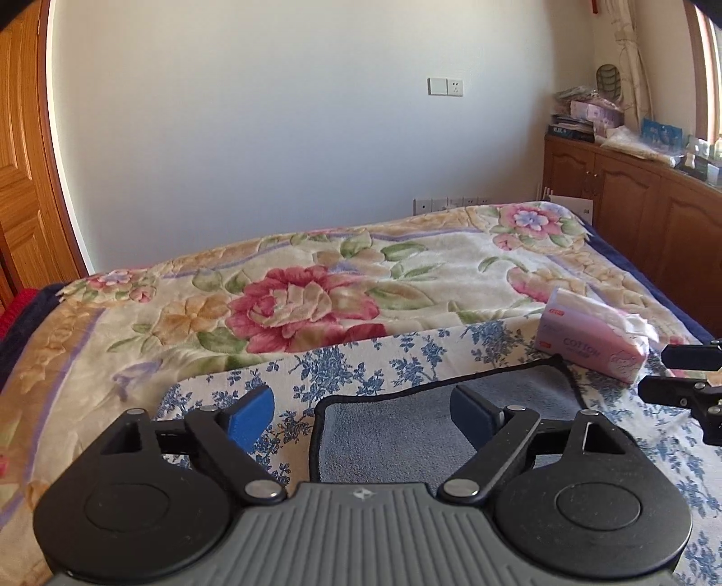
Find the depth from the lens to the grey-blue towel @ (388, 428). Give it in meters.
The depth is 0.319 meters.

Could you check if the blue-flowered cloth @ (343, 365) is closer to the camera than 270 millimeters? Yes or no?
No

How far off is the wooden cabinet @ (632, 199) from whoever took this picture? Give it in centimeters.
Looks like 99.6 centimeters.

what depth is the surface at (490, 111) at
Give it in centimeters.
Its depth is about 136.2 centimeters.

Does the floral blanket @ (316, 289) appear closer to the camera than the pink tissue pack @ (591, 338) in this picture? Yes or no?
No

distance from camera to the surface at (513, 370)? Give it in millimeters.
Roughly 378 millimeters from the viewpoint.

